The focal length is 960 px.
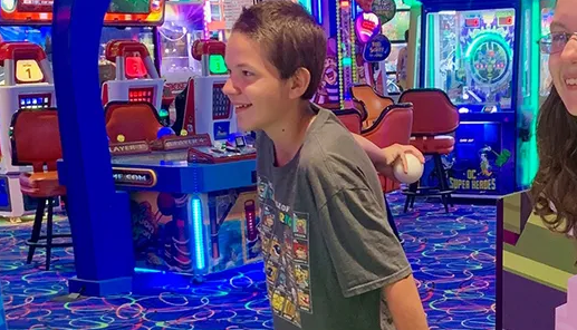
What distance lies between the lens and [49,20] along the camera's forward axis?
981cm

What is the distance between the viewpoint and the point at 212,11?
56.0 ft

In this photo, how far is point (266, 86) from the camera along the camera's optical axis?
76.1 inches

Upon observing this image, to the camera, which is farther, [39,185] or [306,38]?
[39,185]

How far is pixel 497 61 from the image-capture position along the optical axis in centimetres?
820

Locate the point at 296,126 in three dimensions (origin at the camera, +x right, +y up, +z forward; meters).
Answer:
(0.02, 0.08, 1.97)

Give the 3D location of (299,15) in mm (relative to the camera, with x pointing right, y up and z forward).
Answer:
(24, 310, 2012)

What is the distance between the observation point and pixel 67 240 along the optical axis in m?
7.27

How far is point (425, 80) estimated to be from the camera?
856 centimetres

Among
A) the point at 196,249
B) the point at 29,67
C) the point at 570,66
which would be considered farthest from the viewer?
the point at 29,67

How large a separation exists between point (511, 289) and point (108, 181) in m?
2.83

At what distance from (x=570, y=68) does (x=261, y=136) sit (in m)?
1.00

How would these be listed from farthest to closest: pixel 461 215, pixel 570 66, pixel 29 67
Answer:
pixel 29 67 > pixel 461 215 > pixel 570 66

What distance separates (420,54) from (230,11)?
30.4ft

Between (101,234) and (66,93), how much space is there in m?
0.81

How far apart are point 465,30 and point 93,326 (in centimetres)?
472

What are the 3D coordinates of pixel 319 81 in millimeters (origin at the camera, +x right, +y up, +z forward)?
(67, 176, 2050)

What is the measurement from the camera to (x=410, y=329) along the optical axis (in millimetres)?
1767

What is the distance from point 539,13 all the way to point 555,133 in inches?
279

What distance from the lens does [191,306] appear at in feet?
17.1

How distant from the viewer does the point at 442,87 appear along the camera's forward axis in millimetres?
8535

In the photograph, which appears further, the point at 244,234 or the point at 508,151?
the point at 508,151

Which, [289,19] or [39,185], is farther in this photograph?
[39,185]
